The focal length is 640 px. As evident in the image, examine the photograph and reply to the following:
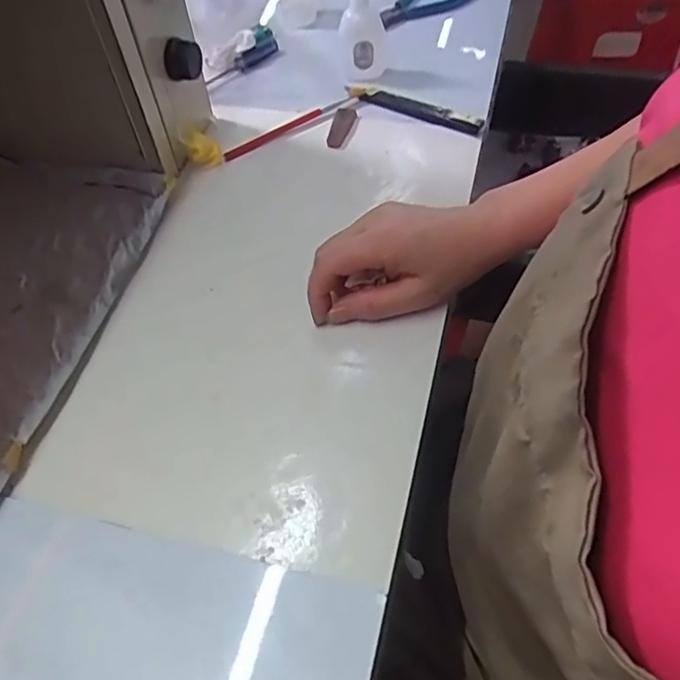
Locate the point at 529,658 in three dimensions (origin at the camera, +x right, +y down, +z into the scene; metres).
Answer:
(0.094, 0.158, 0.315)

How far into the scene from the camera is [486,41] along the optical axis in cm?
62.9

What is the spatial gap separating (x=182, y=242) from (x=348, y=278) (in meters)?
0.15

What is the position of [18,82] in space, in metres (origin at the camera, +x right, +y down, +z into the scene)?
(-0.224, -0.180, 0.442)

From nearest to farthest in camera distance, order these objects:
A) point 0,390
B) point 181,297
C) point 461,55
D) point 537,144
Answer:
point 0,390
point 181,297
point 461,55
point 537,144

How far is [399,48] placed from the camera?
0.62 meters

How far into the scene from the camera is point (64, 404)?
1.348 ft

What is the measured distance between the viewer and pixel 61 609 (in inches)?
23.68

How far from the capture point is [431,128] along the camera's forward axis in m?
0.54

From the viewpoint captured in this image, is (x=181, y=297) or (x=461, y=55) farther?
(x=461, y=55)

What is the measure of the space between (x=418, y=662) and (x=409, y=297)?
10.85 inches

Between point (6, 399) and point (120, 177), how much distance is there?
0.20 m

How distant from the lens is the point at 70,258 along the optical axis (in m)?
0.49

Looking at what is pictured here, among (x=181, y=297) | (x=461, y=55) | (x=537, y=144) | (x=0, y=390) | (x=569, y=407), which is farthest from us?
(x=537, y=144)

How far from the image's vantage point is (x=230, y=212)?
1.685 ft

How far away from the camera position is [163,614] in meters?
0.67

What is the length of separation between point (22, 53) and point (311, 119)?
0.774 feet

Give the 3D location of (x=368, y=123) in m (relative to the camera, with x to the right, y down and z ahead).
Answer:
(0.025, -0.189, 0.556)

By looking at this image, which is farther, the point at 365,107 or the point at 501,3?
the point at 501,3

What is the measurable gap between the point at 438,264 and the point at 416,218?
3.4 centimetres

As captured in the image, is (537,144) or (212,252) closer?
(212,252)

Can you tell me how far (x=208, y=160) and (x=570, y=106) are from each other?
2.357 ft

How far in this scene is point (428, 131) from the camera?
0.54 metres
